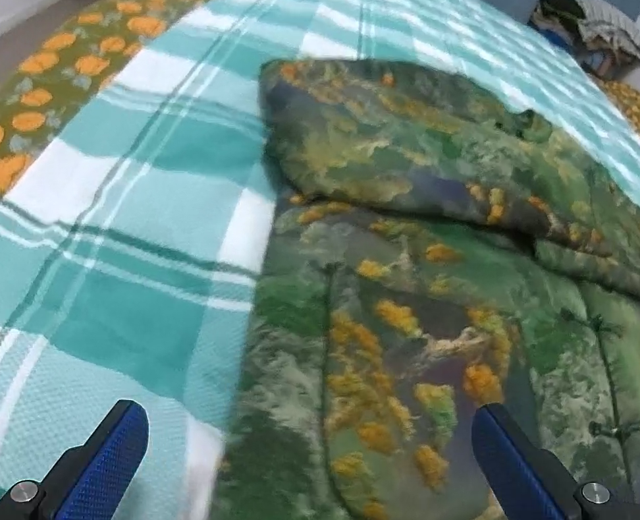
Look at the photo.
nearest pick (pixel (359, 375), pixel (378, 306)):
Pixel (359, 375).
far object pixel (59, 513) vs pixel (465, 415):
Pixel (465, 415).
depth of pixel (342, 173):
28.2 cm.
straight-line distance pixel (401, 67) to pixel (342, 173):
24.0 cm.
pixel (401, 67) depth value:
43.7 cm.
